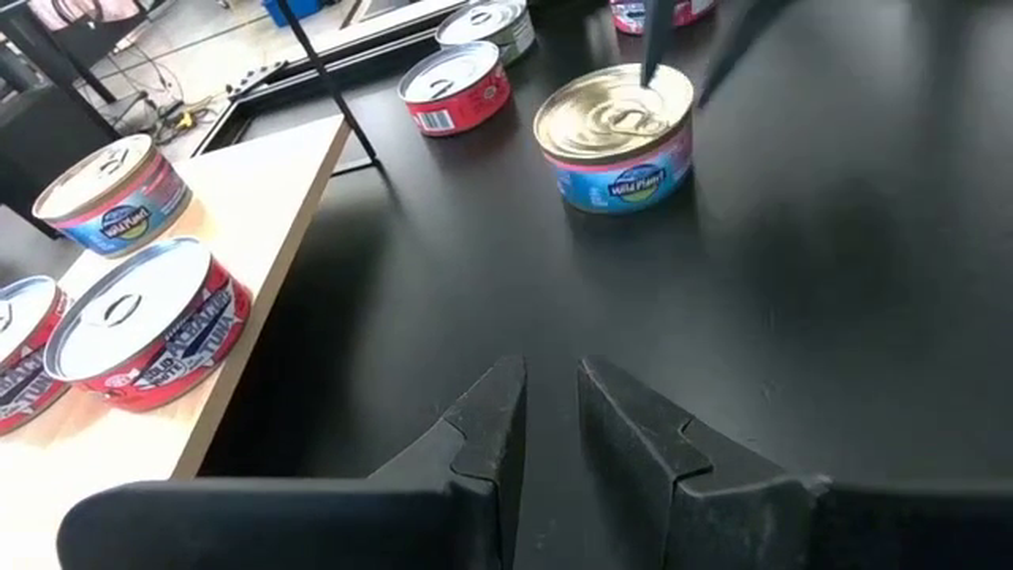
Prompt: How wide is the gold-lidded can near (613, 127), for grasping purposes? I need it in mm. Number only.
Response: 79

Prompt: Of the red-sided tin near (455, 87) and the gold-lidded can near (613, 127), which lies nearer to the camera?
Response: gold-lidded can

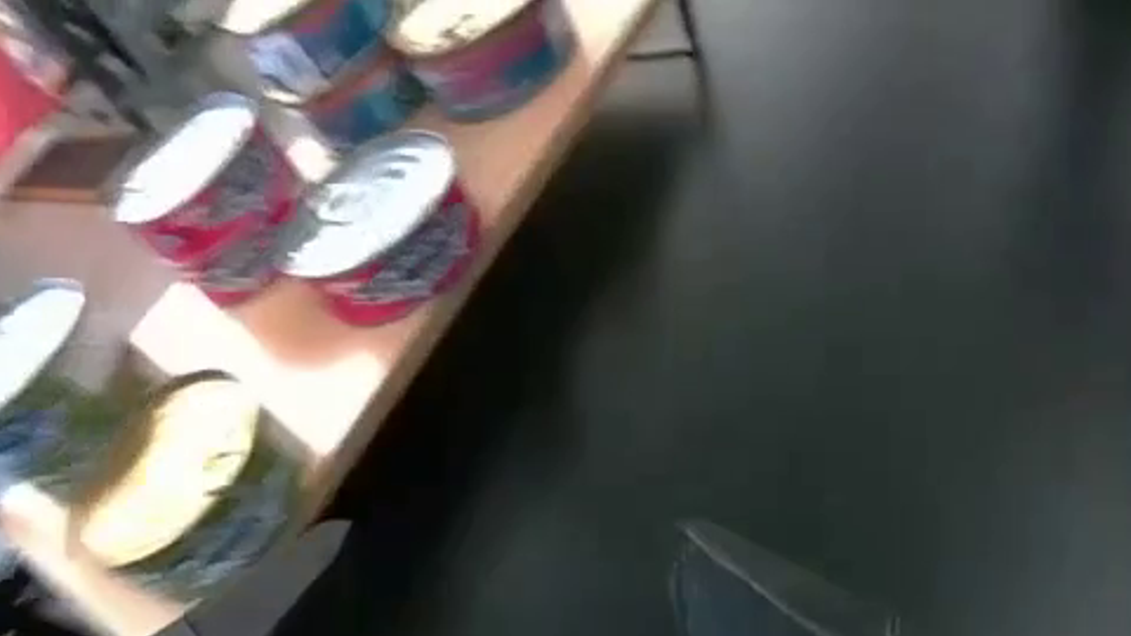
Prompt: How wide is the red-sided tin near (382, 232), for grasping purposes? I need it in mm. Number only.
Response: 72

